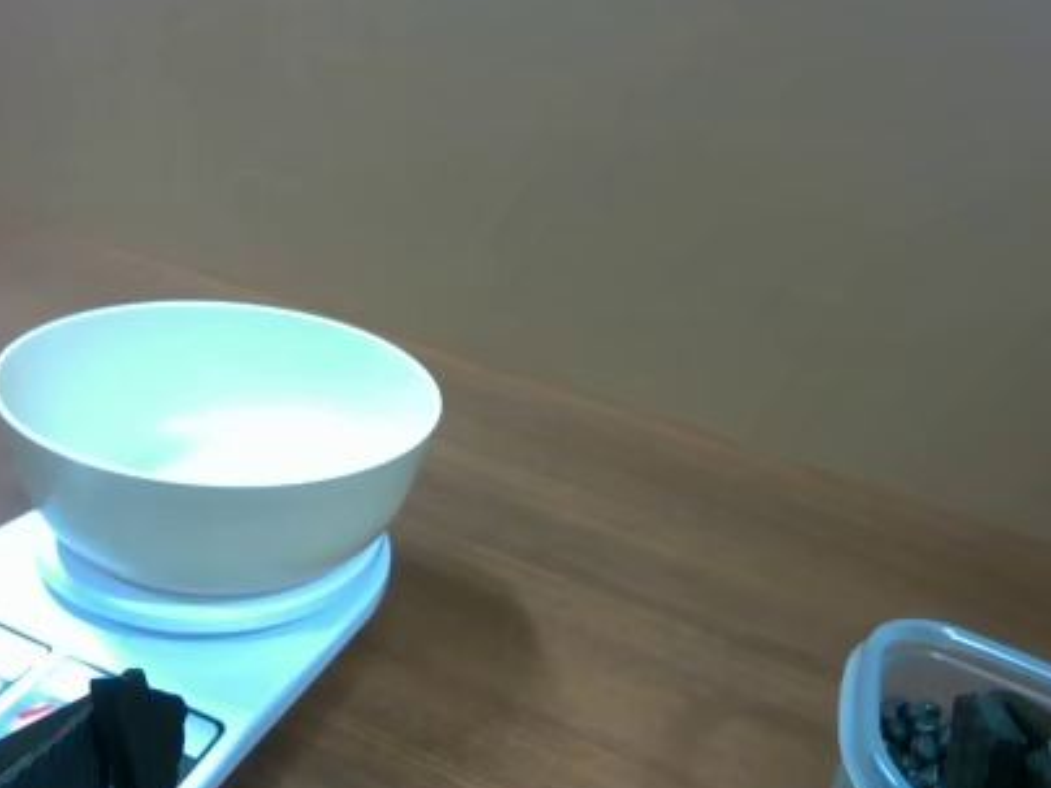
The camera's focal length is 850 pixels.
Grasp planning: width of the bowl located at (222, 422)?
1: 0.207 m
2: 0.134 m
2
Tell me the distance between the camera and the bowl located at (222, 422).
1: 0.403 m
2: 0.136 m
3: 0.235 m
1
